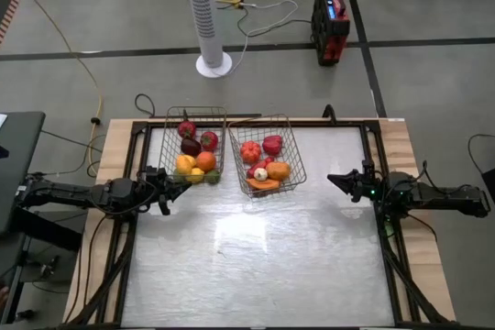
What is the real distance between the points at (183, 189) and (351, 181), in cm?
50.3
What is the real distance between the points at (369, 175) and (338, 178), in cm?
8.8
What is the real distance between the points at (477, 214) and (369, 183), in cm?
36.6
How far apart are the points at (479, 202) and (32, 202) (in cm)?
130.2
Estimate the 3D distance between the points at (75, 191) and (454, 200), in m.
1.103
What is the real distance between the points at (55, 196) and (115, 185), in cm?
20.8
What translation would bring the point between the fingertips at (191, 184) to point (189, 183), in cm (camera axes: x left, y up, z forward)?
0.4, 0.3, -0.7
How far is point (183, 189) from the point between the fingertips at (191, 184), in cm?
2.7
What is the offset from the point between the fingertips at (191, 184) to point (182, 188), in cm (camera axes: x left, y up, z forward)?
2.2, -1.0, -1.5
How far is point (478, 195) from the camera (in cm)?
84.7
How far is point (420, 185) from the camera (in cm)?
85.4
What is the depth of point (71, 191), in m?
0.843
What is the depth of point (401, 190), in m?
0.769
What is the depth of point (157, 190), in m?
0.854
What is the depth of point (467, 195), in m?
0.850
